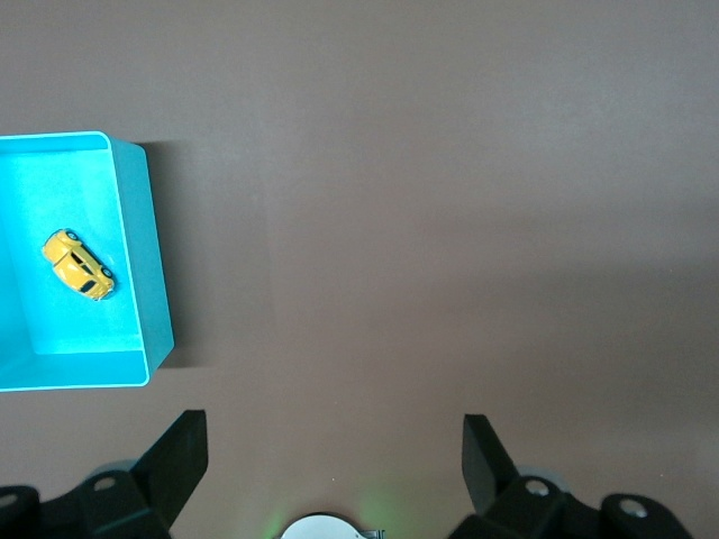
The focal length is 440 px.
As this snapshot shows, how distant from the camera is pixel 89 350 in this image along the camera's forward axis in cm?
66.4

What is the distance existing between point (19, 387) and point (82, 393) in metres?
0.11

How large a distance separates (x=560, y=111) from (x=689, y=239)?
26.8 centimetres

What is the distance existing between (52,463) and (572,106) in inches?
37.93

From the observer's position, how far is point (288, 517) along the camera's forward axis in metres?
0.73

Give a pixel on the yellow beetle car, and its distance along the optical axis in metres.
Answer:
(79, 263), 0.605 metres

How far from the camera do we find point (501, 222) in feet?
2.03

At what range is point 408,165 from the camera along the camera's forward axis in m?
0.60

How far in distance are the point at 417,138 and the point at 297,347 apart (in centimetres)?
35.0

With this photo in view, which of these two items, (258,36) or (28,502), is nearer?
(28,502)

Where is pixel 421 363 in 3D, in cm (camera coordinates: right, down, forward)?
(9.0, 13.6, 66.5)

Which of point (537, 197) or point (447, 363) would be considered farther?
point (447, 363)

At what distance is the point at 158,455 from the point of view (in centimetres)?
11.9

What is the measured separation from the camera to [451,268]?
63.2 cm

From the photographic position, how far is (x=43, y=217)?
621 mm

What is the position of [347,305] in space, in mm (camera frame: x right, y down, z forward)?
(-23, 47, 645)

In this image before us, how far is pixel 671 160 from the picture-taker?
0.60m

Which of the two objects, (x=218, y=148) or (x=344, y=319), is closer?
(x=218, y=148)

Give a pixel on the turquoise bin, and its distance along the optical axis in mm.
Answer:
(152, 280), 590 mm
